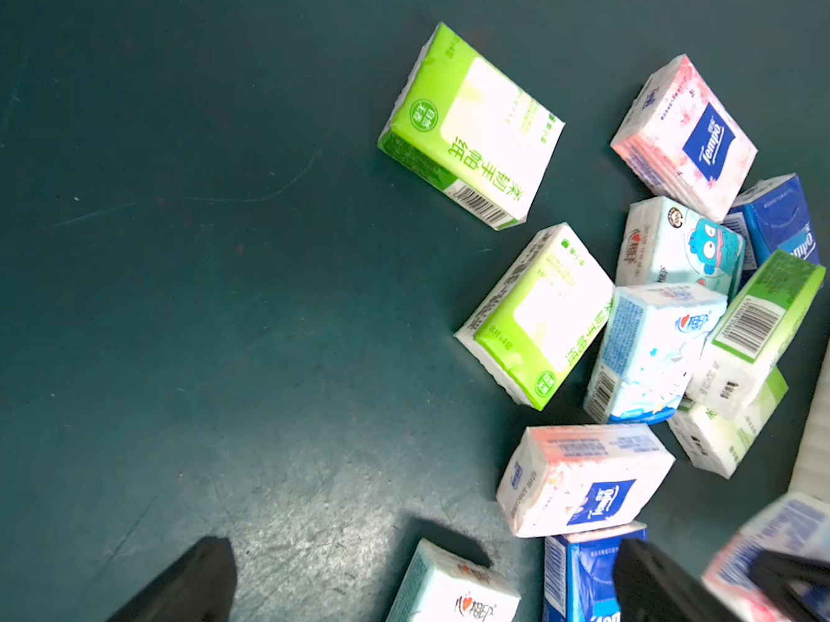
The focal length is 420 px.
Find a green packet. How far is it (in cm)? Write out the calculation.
Position in the image: (471, 132)
Edge pixels: (406, 82), (541, 178)
Apparent size = sqrt((541 - 406)**2 + (178 - 82)**2) = 166 px
Actual size ~ 7.2 cm
Depth = focal length * actual size / apparent size = 420 * 7.2 / 166 = 18.2 cm
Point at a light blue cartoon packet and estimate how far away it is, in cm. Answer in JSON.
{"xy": [454, 605], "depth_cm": 19.0}
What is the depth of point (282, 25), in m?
0.181
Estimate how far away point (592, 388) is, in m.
0.231
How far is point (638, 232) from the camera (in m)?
0.232
